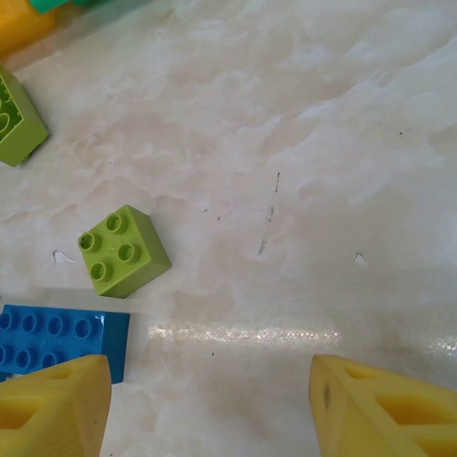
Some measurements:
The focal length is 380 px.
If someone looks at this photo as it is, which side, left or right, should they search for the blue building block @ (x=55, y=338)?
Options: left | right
left
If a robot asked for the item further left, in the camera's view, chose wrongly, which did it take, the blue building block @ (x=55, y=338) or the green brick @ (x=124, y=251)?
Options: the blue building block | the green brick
the green brick
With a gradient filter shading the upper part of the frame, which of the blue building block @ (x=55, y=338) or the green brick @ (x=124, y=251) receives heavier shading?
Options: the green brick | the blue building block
the green brick
